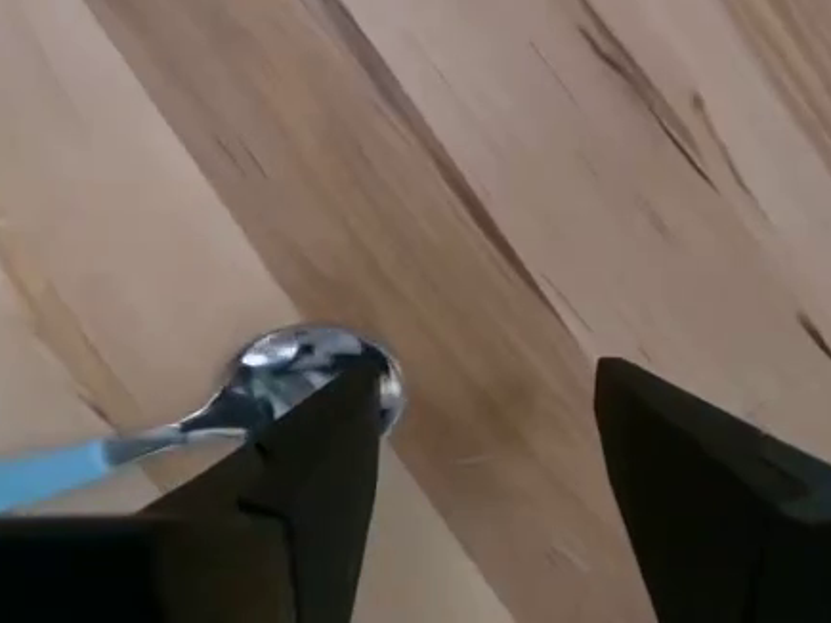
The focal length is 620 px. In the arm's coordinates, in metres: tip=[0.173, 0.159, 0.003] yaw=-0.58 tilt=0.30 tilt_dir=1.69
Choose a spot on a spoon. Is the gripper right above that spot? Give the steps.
Spoon: at (293, 358)
Going straight down, the gripper lands at: (502, 360)
Error right in the image ≈ -0.044 m
Error up in the image ≈ 0.000 m
Image right, in the arm's axes = (cos(yaw), sin(yaw)) = (cos(-0.58), sin(-0.58)) = (0.836, -0.548)
Image up, in the arm's axes = (-sin(yaw), cos(yaw)) = (0.548, 0.836)
Move = error right · image right + error up · image up = -0.044 · (0.836, -0.548) + 0.000 · (0.548, 0.836) = (-0.037, 0.024) m
New position = tip + move = (0.173, 0.159) + (-0.037, 0.024) = (0.136, 0.183) m
Length of the move = √((-0.037)² + 0.024²) = 0.044 m
Lined up (within 0.02 m)? 0.044 ≥ 0.02, so no
